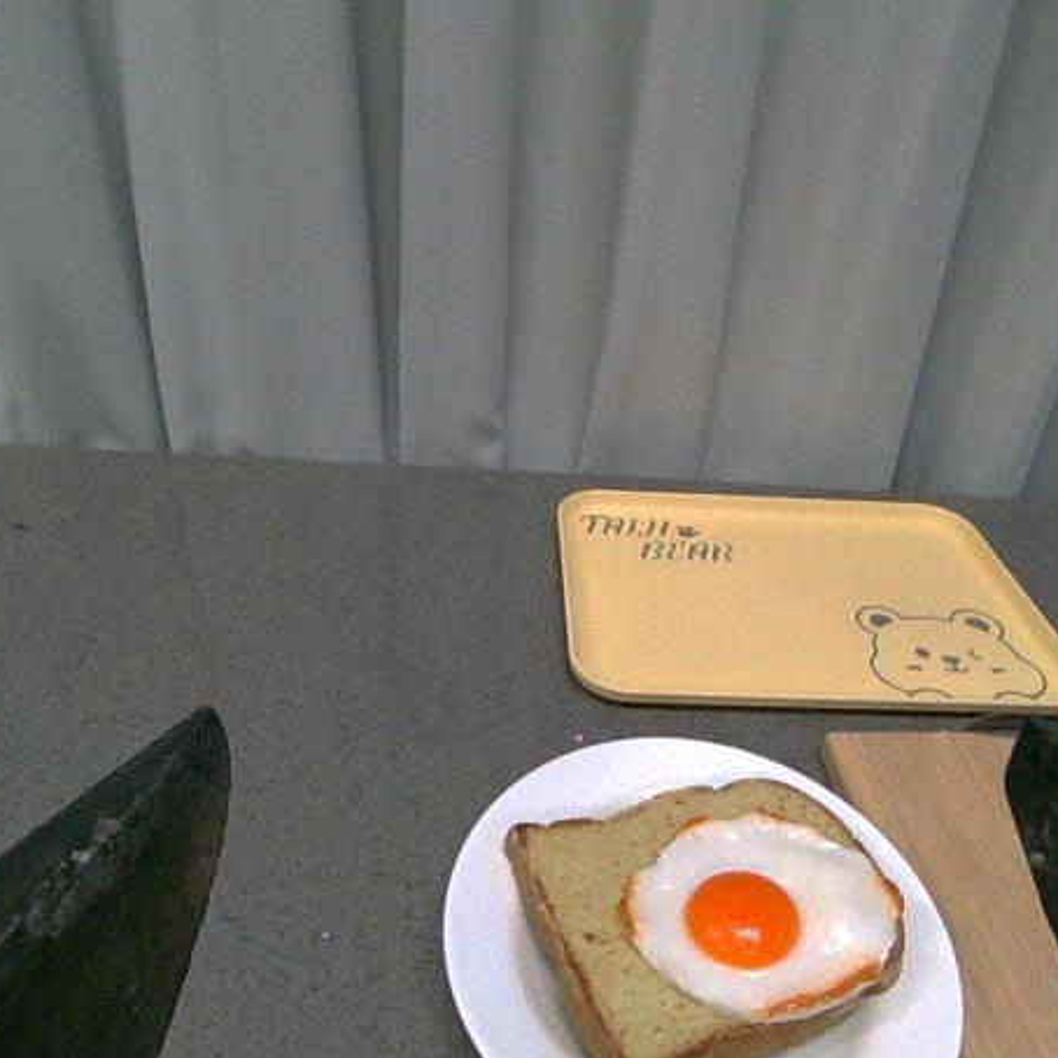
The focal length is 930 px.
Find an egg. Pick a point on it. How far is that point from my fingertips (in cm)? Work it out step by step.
Where the fingertips would meet: at (607, 769), depth ≈ 10.2 cm
Egg: at (767, 919), depth ≈ 32.8 cm
Forward = object depth - fingertip depth = 32.8 - 10.2 = 22.6 cm
Right of the fingertips ≈ 7.7 cm
Down from the fingertips ≈ 10.1 cm
Distance = √(forward² + right² + down²) = √(22.6² + 7.7² + 10.1²) = 25.9 cm
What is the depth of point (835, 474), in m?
0.756
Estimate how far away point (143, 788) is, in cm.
8.2
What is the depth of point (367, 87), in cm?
60.6
